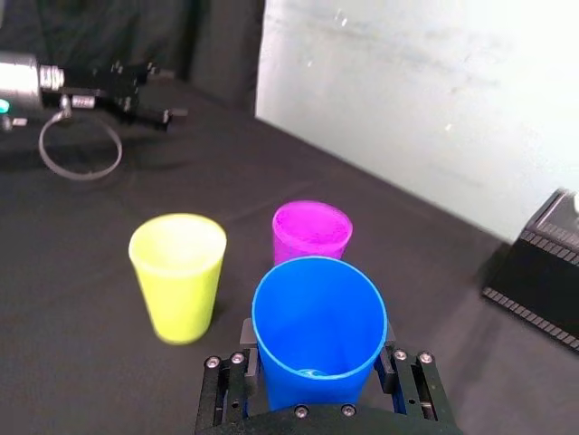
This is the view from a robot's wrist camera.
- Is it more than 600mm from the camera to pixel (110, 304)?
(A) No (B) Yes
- A
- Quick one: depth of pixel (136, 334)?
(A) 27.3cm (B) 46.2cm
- A
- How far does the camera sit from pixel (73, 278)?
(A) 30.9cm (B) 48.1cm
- A
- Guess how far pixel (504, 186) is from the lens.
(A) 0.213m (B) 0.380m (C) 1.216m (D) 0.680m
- D
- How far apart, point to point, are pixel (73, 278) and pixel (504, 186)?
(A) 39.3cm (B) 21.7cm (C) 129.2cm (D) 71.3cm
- D
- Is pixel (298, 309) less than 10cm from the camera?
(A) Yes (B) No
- B
